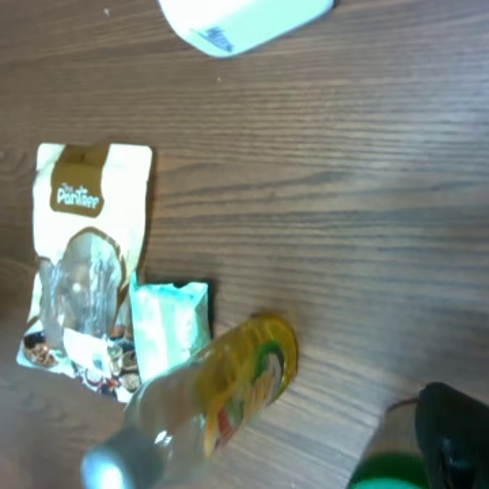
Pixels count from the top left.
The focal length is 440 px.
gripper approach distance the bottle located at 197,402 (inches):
3.9
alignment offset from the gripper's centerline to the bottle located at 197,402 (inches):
left by 0.2 and down by 3.8
